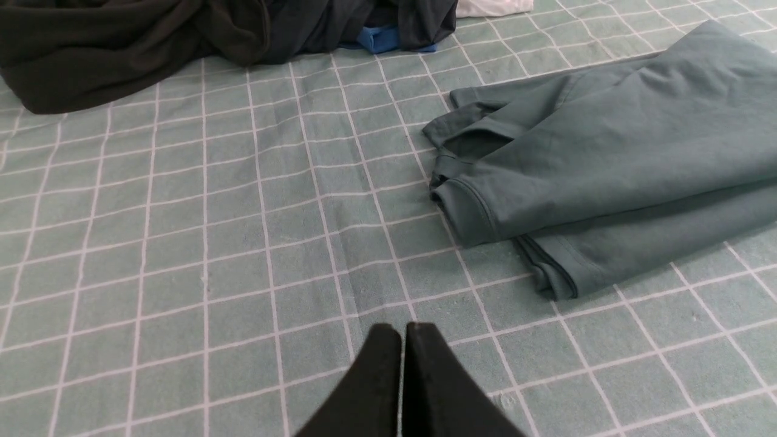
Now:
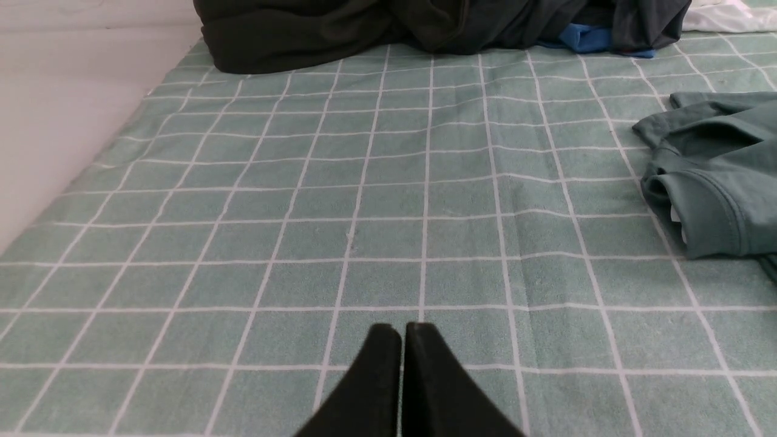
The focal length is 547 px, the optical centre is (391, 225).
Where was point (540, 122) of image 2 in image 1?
[350, 134]
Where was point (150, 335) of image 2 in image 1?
[46, 413]
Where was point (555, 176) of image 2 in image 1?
[367, 188]
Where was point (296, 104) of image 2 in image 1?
[123, 144]
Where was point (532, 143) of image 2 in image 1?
[346, 157]
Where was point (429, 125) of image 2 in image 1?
[256, 151]
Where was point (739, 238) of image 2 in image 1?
[492, 232]
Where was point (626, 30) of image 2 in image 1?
[410, 30]
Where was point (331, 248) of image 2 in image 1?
[190, 294]
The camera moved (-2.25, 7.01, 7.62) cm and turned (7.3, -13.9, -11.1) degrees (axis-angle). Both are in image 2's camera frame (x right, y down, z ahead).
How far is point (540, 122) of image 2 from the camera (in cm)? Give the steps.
Same point in image 1: (350, 134)
Lens distortion: small
Corrected for the turn = (350, 134) rotated by (-7.3, 13.9, 11.1) degrees = (494, 210)
Shift in y = 210 - 122 = 88 px
Pixels from centre = 210 - 225 = -15 px
Depth = (focal length × move down - pixels from centre × move ahead) / shift = (547 × 7.01 - (-15) × 7.62) / 88 = (3834.47 - (-114.3)) / 88 = 3948.77 / 88 = 44.9 cm
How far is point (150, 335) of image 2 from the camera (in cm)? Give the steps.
Same point in image 1: (46, 413)
Lens distortion: small
Corrected for the turn = (46, 413) rotated by (-7.3, 13.9, 11.1) degrees = (167, 413)
Shift in y = 413 - 335 = 78 px
Pixels from centre = 413 - 225 = 188 px
Depth = (focal length × move down - pixels from centre × move ahead) / shift = (547 × 7.01 - 188 × 7.62) / 78 = (3834.47 - 1432.56) / 78 = 2401.91 / 78 = 30.8 cm
